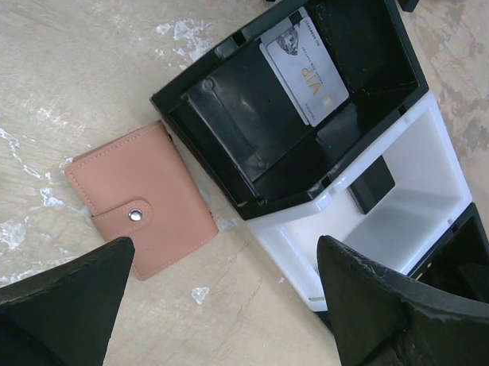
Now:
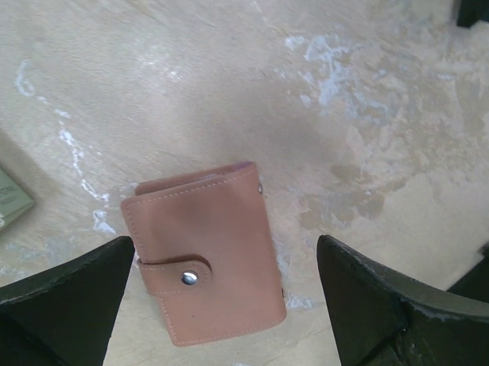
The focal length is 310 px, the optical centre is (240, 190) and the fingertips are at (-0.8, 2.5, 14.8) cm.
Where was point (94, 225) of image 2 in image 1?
[43, 202]
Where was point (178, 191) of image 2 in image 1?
[108, 149]
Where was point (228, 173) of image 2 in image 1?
[142, 127]
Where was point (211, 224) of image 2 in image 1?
[141, 169]
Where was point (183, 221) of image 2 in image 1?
[118, 172]
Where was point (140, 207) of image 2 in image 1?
[81, 169]
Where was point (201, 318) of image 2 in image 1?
[154, 248]
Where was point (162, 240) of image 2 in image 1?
[106, 191]
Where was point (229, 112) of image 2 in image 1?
[130, 87]
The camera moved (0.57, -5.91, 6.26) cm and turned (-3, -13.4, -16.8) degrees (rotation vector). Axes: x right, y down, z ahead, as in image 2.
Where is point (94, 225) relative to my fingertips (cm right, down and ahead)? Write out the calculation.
In image 1: (43, 202)
Lens distortion: small
With the camera's turn undone = (43, 202) rotated by (3, 13.4, 16.8) degrees = (138, 144)
Disparity in y = 144 - 225 = -81 px
Pixels from centre = 144 - 190 = -46 px
Depth = (focal length × move down - pixels from centre × move ahead) / disparity = (310 × (-5.91) - (-46) × 6.26) / (-81) = (-1832.1 - (-287.96)) / (-81) = -1544.14 / (-81) = 19.1 cm
Right of the camera ≈ -9.1 cm
Down from the camera ≈ 2.2 cm
Offset = (right, down, depth) - fingertips = (-9.1, 2.2, 19.1) - (-0.8, 2.5, 14.8) = (-8.3, -0.3, 4.3) cm
Would closing now pinch that exact spot? no
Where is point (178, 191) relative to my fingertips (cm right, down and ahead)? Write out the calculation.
In image 1: (108, 149)
Lens distortion: small
With the camera's turn undone = (108, 149) rotated by (3, 13.4, 16.8) degrees = (204, 111)
Disparity in y = 111 - 191 = -80 px
Pixels from centre = 111 - 190 = -79 px
Depth = (focal length × move down - pixels from centre × move ahead) / disparity = (310 × (-5.91) - (-79) × 6.26) / (-80) = (-1832.1 - (-494.54)) / (-80) = -1337.56 / (-80) = 16.7 cm
Right of the camera = (x - centre x) × depth / focal length = (178 - 240) × 16.7 / 310 = -3.3 cm
Down from the camera = (y - centre y) × depth / focal length = (191 - 190) × 16.7 / 310 = 0.1 cm
Offset = (right, down, depth) - fingertips = (-3.3, 0.1, 16.7) - (-0.8, 2.5, 14.8) = (-2.5, -2.4, 1.9) cm
Would closing now pinch that exact spot? no
